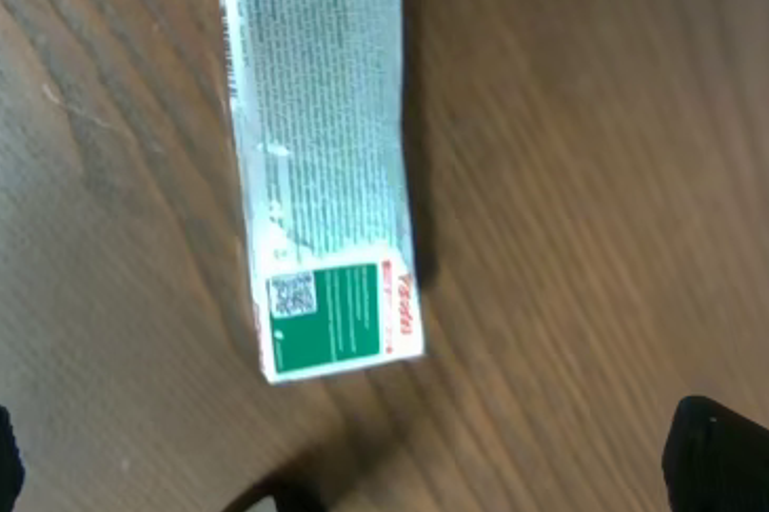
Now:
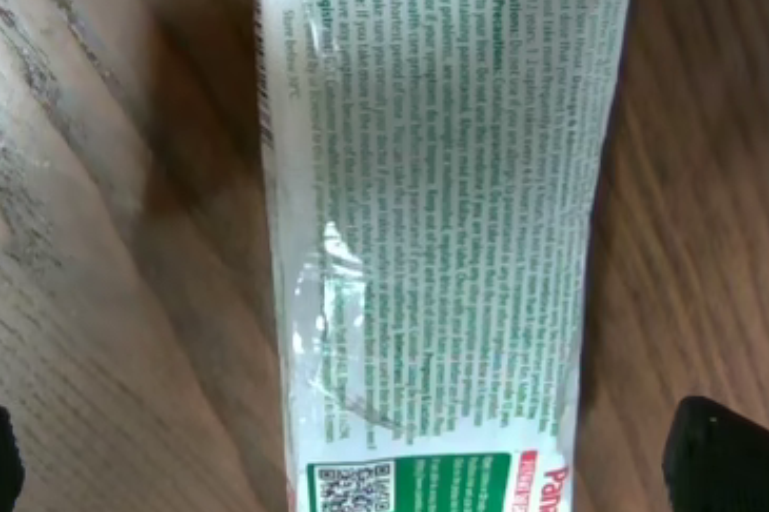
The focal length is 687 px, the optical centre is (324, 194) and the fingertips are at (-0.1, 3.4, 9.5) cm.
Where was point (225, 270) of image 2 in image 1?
[209, 188]
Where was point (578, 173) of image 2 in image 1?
[387, 98]
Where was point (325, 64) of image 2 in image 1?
[260, 49]
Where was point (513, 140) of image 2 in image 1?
[352, 81]
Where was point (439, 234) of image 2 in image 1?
[322, 131]
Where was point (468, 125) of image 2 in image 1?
[330, 74]
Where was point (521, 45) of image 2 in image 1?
[350, 36]
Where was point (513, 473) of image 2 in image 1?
[379, 277]
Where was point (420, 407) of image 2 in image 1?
[323, 234]
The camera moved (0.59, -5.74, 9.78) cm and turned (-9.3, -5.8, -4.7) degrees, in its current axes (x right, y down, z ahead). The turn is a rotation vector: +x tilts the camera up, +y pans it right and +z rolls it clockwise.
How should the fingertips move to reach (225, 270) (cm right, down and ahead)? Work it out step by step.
In image 1: (209, 188)
Lens distortion: small
Corrected for the turn = (209, 188) rotated by (9.3, 5.8, 4.7) degrees = (284, 69)
Shift in y = 69 - 270 = -201 px
Pixels from centre = 69 - 194 = -125 px
Depth = (focal length * move down - pixels from centre * move ahead) / shift = (687 * (-5.74) - (-125) * 9.78) / (-201) = (-3943.38 - (-1222.5)) / (-201) = -2720.88 / (-201) = 13.5 cm
Right of the camera = (x - centre x) * depth / focal length = (225 - 324) * 13.5 / 687 = -1.9 cm
Down from the camera = (y - centre y) * depth / focal length = (270 - 194) * 13.5 / 687 = 1.5 cm
From the fingertips = (right, down, depth) - fingertips = (-1.9, 1.5, 13.5) - (-0.1, 3.4, 9.5) = (-1.8, -1.9, 4.0) cm
If I closed now, would that point be between the fingertips? no
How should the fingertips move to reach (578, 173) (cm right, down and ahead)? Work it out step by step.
In image 1: (387, 98)
Lens distortion: small
Corrected for the turn = (387, 98) rotated by (9.3, 5.8, 4.7) degrees = (475, -13)
Shift in y = -13 - 173 = -186 px
Pixels from centre = -13 - 194 = -207 px
Depth = (focal length * move down - pixels from centre * move ahead) / shift = (687 * (-5.74) - (-207) * 9.78) / (-186) = (-3943.38 - (-2024.46)) / (-186) = -1918.92 / (-186) = 10.3 cm
Right of the camera = (x - centre x) * depth / focal length = (578 - 324) * 10.3 / 687 = 3.8 cm
Down from the camera = (y - centre y) * depth / focal length = (173 - 194) * 10.3 / 687 = -0.3 cm
From the fingertips = (right, down, depth) - fingertips = (3.8, -0.3, 10.3) - (-0.1, 3.4, 9.5) = (3.9, -3.7, 0.8) cm
If I closed now, would that point be between the fingertips? no
